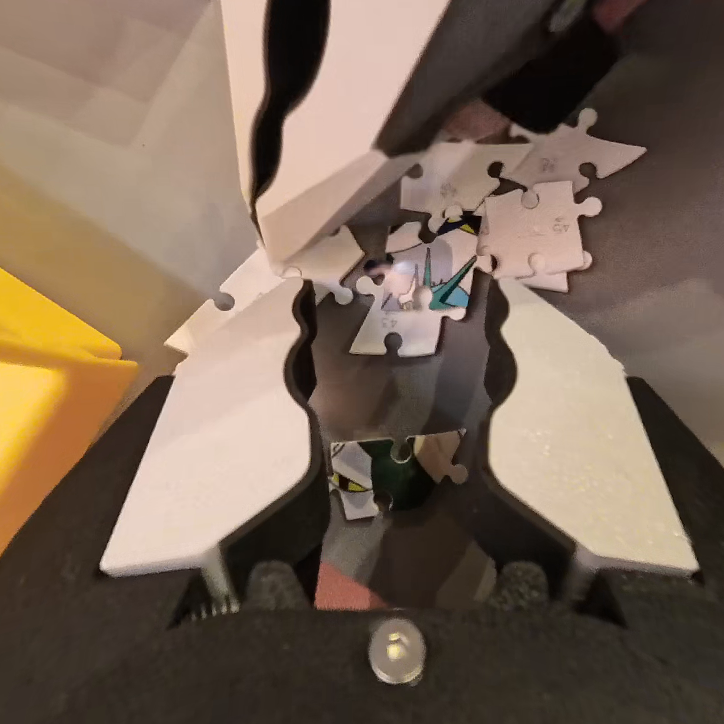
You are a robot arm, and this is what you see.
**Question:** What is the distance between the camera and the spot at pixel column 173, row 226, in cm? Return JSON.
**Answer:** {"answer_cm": 15.2}

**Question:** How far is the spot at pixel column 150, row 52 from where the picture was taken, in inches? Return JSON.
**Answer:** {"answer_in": 5.9}

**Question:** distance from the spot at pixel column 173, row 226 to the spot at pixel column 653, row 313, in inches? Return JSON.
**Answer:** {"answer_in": 6.0}

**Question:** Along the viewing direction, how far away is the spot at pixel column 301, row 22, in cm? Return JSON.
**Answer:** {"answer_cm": 9.4}

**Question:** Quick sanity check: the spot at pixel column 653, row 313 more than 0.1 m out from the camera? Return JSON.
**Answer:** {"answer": true}

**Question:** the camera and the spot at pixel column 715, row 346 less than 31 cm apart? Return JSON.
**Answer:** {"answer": true}

